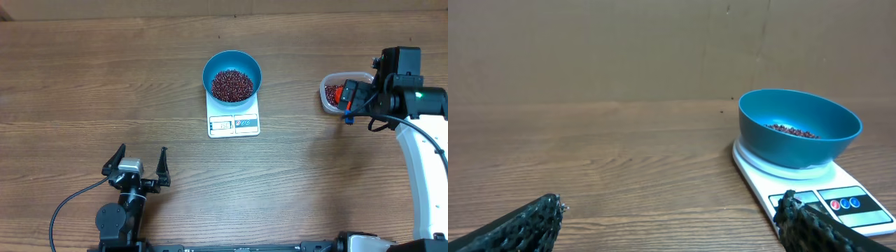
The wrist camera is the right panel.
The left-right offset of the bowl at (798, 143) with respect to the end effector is 15.5 centimetres to the right.
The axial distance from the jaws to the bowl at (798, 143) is 17.2 centimetres.
